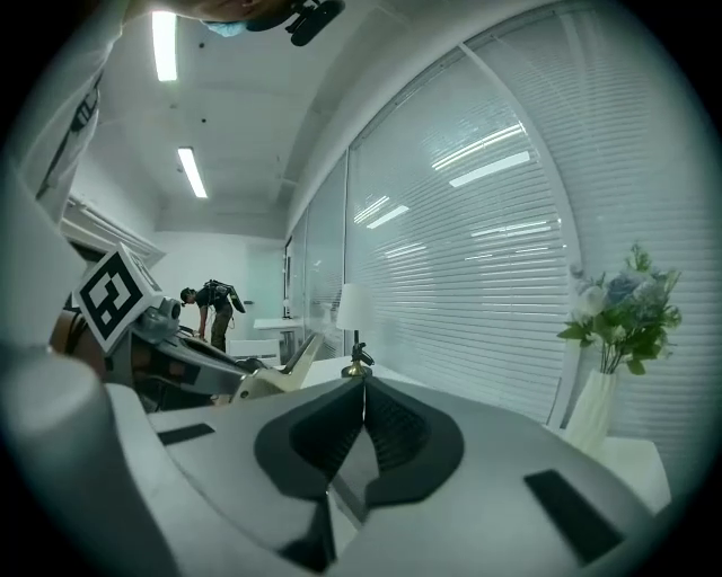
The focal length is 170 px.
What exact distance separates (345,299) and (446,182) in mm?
602

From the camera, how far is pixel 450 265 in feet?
1.801

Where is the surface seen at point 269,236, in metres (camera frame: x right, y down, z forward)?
(-2.320, -1.339, 3.832)

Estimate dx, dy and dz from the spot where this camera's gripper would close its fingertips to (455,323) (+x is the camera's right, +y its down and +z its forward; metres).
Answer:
(0.319, 0.062, 0.420)

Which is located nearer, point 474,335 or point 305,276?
point 474,335

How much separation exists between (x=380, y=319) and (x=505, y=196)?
72.0 centimetres

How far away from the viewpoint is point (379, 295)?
86.9cm

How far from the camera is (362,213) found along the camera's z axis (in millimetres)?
1023

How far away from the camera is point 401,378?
0.662 meters

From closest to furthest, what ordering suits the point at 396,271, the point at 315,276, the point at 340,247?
the point at 396,271
the point at 340,247
the point at 315,276

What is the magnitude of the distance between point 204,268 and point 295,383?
473.0 centimetres

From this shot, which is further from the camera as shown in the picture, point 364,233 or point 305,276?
point 305,276

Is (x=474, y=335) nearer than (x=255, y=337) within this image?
Yes

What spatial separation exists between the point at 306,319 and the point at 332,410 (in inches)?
86.75

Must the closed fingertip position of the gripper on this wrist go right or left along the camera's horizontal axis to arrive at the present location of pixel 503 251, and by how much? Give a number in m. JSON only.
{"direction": "right", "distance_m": 0.411}

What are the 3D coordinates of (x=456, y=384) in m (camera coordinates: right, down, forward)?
(0.322, 0.327, 0.498)

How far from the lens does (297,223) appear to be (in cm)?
288.9

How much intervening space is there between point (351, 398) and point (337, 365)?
2.596ft

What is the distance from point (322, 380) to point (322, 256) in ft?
4.053

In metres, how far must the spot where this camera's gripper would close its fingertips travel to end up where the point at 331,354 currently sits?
1.418

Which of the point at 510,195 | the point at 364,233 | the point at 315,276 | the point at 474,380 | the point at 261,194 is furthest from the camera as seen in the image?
the point at 261,194

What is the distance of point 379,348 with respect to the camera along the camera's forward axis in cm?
84.9

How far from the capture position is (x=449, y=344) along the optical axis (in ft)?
1.766

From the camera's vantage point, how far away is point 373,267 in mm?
910

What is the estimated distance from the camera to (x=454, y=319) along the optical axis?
0.532 metres

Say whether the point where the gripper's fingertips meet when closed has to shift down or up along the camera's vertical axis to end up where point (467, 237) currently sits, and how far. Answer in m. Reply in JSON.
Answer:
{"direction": "up", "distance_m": 0.226}

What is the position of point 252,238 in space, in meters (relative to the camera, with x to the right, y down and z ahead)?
(-2.695, -1.261, 3.657)
